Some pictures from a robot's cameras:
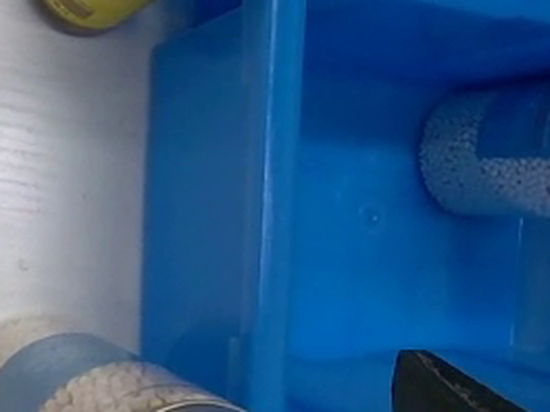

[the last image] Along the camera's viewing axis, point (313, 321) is 36.4 cm out.
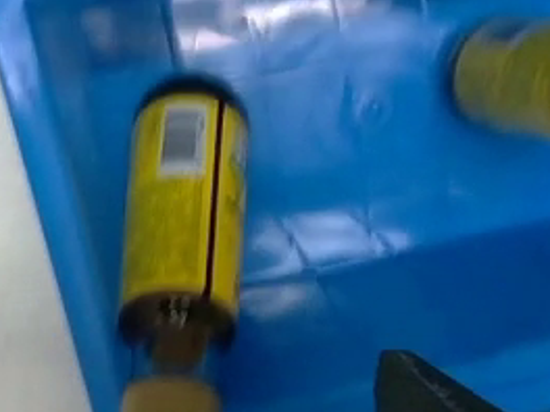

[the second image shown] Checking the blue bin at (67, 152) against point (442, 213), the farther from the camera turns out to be point (442, 213).
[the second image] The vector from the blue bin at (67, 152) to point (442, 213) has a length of 18.2 cm.
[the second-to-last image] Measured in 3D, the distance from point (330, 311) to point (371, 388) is 6.3 cm.
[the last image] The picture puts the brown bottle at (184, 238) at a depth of 25.1 cm.
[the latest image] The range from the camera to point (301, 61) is 33.5 cm.
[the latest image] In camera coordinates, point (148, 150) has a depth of 27.8 cm.
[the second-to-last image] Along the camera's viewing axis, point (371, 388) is 31.1 cm out.
